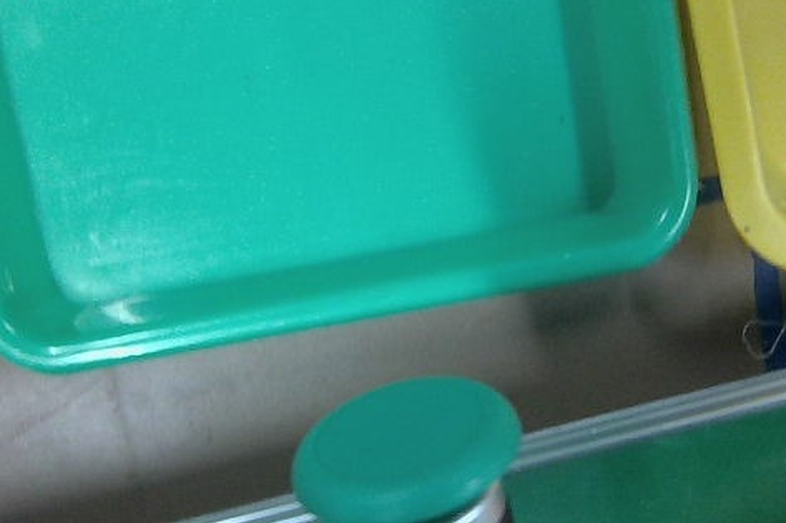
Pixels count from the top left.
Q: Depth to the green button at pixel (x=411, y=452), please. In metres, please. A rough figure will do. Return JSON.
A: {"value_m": 0.13}
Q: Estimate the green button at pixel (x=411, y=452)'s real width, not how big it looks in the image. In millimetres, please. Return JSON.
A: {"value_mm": 41}
